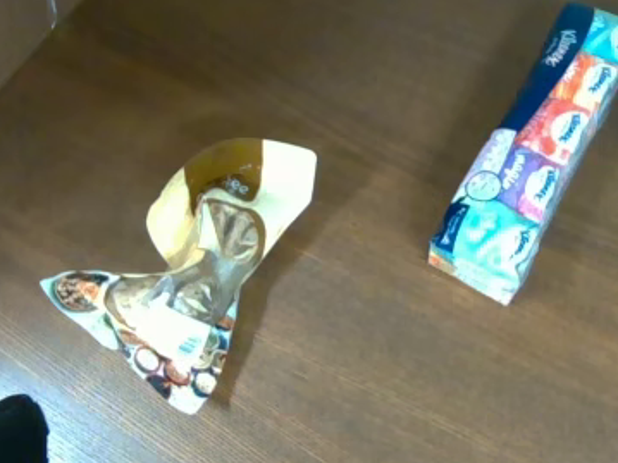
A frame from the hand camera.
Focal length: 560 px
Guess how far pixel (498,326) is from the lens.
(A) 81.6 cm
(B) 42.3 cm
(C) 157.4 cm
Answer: B
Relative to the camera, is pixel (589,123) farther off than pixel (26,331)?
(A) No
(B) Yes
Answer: A
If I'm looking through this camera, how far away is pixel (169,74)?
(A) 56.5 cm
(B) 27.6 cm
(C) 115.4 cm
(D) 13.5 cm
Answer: A
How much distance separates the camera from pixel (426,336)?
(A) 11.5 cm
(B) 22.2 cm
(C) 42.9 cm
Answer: C
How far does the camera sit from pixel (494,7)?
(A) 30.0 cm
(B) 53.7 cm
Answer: B
